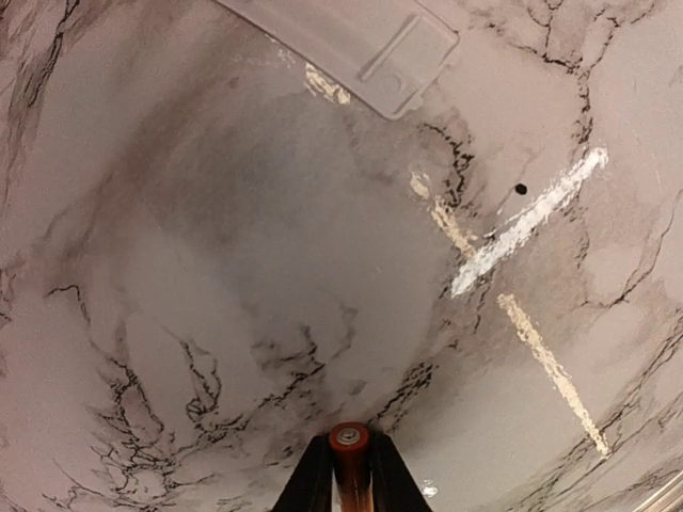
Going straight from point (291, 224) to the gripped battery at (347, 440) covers 57 millimetres.
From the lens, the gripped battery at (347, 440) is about 86 millimetres away.
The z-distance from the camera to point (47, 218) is 72 millimetres.
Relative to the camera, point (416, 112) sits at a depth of 66 millimetres.
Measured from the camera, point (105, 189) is 70 millimetres away.
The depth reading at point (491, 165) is 69 millimetres.
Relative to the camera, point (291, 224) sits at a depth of 73 millimetres.
